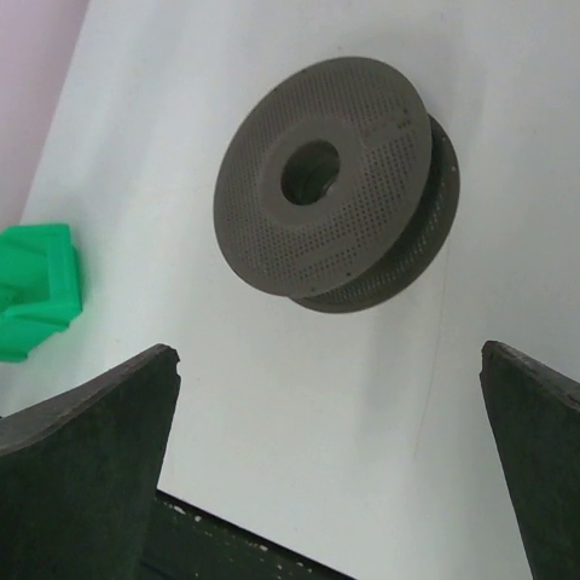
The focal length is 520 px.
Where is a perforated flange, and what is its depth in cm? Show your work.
Position in the image: (324, 208)
Opposite edges: (227, 262), (435, 123)
Apparent span = √((435 - 227)² + (262 - 123)²) = 250 px
True span ≈ 19.5 cm
Distance from the camera = focal length × true span / apparent span = 520 × 19.5 / 250 = 40.6 cm
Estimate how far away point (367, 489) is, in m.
0.388
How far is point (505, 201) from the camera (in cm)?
38.5
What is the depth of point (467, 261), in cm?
38.9
